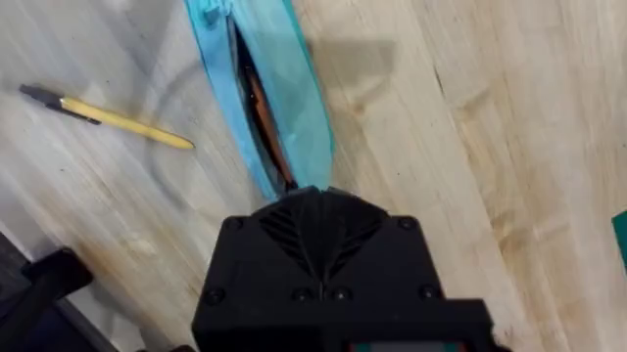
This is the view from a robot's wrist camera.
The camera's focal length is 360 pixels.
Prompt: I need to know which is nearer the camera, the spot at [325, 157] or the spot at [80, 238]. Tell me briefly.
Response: the spot at [325, 157]

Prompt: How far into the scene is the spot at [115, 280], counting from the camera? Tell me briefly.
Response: 38.1 cm.

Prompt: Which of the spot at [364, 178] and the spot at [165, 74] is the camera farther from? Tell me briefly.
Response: The spot at [364, 178], by depth.

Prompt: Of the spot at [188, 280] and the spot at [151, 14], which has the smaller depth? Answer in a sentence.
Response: The spot at [151, 14] is nearer.

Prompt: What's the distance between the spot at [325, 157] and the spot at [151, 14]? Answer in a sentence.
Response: I get 19.3 cm.

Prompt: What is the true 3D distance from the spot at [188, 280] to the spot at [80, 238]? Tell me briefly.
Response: Just about 11.5 cm.

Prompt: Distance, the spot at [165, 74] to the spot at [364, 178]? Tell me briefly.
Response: Around 21.9 cm, point to point.

